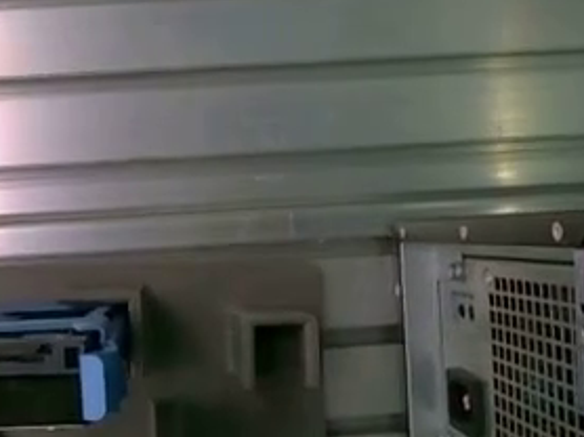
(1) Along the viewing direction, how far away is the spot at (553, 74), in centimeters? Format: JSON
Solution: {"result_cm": 39.7}
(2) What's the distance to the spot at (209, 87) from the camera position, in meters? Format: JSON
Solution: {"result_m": 0.371}
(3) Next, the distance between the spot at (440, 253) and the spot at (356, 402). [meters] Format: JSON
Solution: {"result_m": 0.076}
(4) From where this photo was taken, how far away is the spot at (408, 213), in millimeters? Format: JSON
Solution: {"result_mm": 385}
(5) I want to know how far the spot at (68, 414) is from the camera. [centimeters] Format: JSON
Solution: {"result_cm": 20.7}
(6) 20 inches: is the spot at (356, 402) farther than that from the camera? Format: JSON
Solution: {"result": false}
